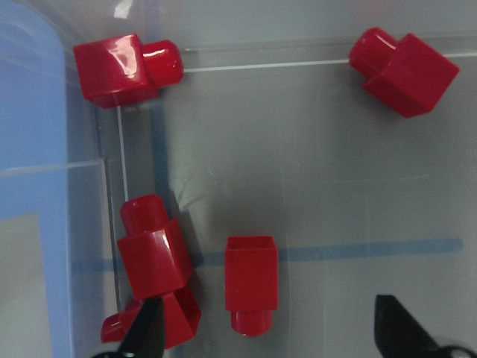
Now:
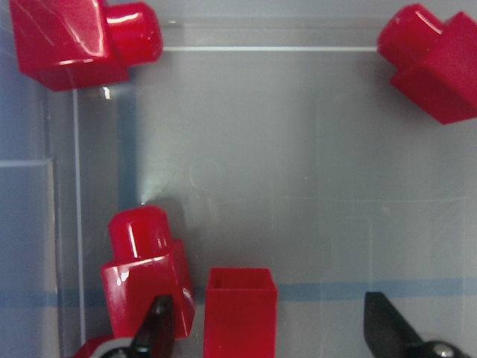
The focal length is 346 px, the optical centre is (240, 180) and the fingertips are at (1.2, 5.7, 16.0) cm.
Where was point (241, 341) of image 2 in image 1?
[253, 286]
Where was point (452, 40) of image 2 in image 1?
[404, 55]
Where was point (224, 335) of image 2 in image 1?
[240, 282]
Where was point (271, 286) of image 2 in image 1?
[273, 246]
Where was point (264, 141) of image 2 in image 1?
[265, 138]
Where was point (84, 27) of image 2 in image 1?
[127, 64]
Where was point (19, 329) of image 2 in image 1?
[87, 287]
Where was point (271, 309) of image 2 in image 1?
[273, 262]
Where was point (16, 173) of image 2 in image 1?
[79, 171]
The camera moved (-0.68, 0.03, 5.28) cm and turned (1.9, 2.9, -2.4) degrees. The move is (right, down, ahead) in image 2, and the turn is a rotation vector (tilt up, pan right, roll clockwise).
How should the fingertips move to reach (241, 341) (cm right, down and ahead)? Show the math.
Same point in image 1: (253, 286)
Lens distortion: small
Without the rotation = (253, 286) rotated by (-1.9, -2.9, 2.4) degrees = (231, 299)
Disparity in y = 299 - 341 = -42 px
Pixels from centre = 299 - 180 = 119 px
Depth = (focal length * move down - pixels from centre * move ahead) / disparity = (346 * 0.03 - 119 * 5.28) / (-42) = (10.38 - 628.32) / (-42) = -617.94 / (-42) = 14.7 cm
Right of the camera = (x - centre x) * depth / focal length = (241 - 240) * 14.7 / 346 = 0.0 cm
Down from the camera = (y - centre y) * depth / focal length = (341 - 180) * 14.7 / 346 = 6.8 cm
From the fingertips = (right, down, depth) - fingertips = (0.0, 6.8, 14.7) - (1.2, 5.7, 16.0) = (-1.2, 1.1, -1.3) cm
Between the fingers? yes
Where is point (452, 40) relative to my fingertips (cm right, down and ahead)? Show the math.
Same point in image 1: (404, 55)
Lens distortion: small
Without the rotation = (404, 55) rotated by (-1.9, -2.9, 2.4) degrees = (386, 77)
Disparity in x = 386 - 452 = -66 px
Pixels from centre = 386 - 240 = 146 px
Depth = (focal length * move right - pixels from centre * move ahead) / disparity = (346 * (-0.68) - 146 * 5.28) / (-66) = (-235.28 - 770.88) / (-66) = -1006.16 / (-66) = 15.2 cm
Right of the camera = (x - centre x) * depth / focal length = (452 - 240) * 15.2 / 346 = 9.3 cm
Down from the camera = (y - centre y) * depth / focal length = (40 - 180) * 15.2 / 346 = -6.2 cm
From the fingertips = (right, down, depth) - fingertips = (9.3, -6.2, 15.2) - (1.2, 5.7, 16.0) = (8.1, -11.9, -0.8) cm
Between the fingers? no
